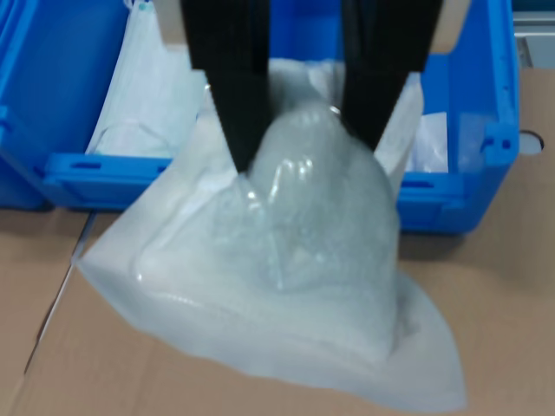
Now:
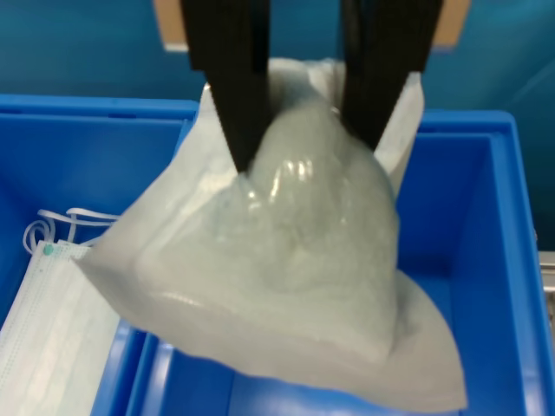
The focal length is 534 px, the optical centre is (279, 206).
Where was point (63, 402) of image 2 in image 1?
[172, 99]
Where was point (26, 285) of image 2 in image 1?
[128, 33]
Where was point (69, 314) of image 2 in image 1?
[164, 49]
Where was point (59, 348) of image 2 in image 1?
[162, 69]
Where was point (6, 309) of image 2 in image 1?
[115, 50]
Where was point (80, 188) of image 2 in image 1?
out of view
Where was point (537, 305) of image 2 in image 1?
out of view
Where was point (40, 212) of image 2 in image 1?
out of view
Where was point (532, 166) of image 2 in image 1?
out of view
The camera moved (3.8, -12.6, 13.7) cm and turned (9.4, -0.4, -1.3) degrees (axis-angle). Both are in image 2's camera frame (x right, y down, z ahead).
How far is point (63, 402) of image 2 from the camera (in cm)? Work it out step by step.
Match in image 1: (172, 99)
Lens distortion: small
Corrected for the turn = (172, 99) rotated by (-9.4, 0.4, 1.3) degrees = (179, 186)
Shift in y = 186 - 402 = -216 px
Pixels from centre = 186 - 206 = -20 px
Depth = (focal length * move down - pixels from centre * move ahead) / shift = (534 * (-12.6) - (-20) * 13.7) / (-216) = (-6728.4 - (-274)) / (-216) = -6454.4 / (-216) = 29.9 cm
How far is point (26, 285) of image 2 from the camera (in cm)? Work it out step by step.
Match in image 1: (128, 33)
Lens distortion: small
Corrected for the turn = (128, 33) rotated by (-9.4, 0.4, 1.3) degrees = (141, 123)
Shift in y = 123 - 285 = -162 px
Pixels from centre = 123 - 206 = -83 px
Depth = (focal length * move down - pixels from centre * move ahead) / shift = (534 * (-12.6) - (-83) * 13.7) / (-162) = (-6728.4 - (-1137.1)) / (-162) = -5591.3 / (-162) = 34.5 cm
